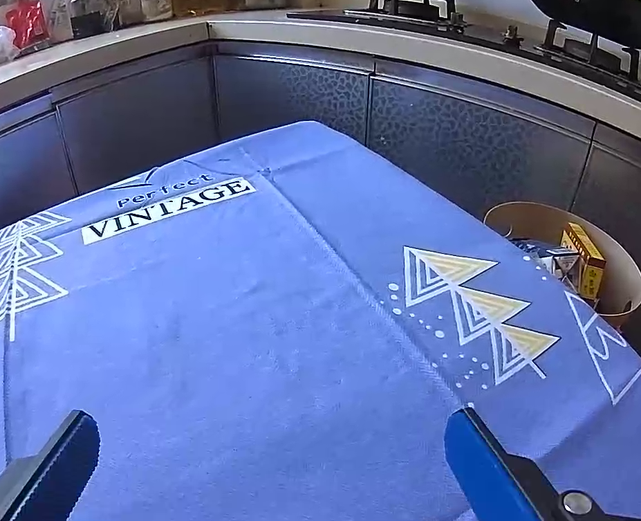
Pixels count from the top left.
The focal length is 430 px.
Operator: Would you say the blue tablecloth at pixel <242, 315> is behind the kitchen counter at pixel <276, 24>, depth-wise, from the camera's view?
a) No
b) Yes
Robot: a
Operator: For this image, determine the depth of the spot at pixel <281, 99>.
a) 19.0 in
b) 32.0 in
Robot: b
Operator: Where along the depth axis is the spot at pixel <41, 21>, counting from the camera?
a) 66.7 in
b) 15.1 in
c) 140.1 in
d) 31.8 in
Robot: d
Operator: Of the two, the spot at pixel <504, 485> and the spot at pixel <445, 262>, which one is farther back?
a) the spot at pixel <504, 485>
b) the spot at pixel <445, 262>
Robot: b
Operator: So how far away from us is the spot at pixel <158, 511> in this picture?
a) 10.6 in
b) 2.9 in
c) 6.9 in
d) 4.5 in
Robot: c
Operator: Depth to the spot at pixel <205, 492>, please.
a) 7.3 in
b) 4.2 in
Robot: a
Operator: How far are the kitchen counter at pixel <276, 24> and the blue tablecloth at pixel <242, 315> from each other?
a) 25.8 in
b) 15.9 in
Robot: a
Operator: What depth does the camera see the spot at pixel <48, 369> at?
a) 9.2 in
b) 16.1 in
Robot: a
